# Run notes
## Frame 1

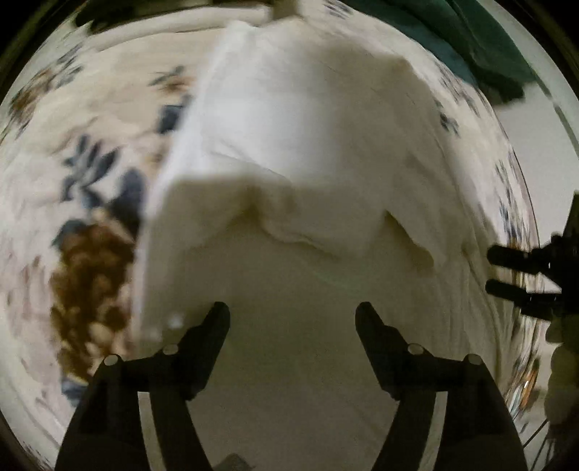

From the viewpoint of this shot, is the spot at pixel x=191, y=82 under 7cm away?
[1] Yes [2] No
[2] No
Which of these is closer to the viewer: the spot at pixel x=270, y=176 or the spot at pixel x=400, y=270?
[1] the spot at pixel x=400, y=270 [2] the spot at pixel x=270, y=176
[2] the spot at pixel x=270, y=176
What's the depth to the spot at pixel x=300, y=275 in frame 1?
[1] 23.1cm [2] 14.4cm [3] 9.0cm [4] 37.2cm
[2] 14.4cm
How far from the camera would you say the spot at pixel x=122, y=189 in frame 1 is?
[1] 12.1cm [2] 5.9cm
[1] 12.1cm
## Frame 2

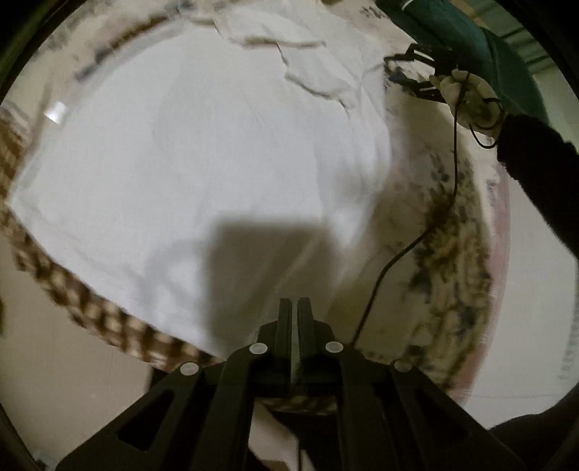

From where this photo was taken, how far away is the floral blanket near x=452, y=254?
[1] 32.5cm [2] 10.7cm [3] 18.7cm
[1] 32.5cm
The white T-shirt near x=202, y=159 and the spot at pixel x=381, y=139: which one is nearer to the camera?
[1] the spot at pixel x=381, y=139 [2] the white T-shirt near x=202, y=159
[2] the white T-shirt near x=202, y=159
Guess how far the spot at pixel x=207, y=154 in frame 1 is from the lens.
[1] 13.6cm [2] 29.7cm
[1] 13.6cm
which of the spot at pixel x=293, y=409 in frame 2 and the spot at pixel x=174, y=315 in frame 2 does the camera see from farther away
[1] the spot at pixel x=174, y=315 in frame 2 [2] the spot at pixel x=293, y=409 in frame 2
[2] the spot at pixel x=293, y=409 in frame 2
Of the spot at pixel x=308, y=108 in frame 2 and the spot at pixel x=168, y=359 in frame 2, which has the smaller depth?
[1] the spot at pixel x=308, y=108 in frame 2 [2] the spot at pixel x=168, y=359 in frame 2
[2] the spot at pixel x=168, y=359 in frame 2
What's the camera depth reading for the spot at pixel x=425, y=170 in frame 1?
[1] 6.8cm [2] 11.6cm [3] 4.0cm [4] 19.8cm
[4] 19.8cm
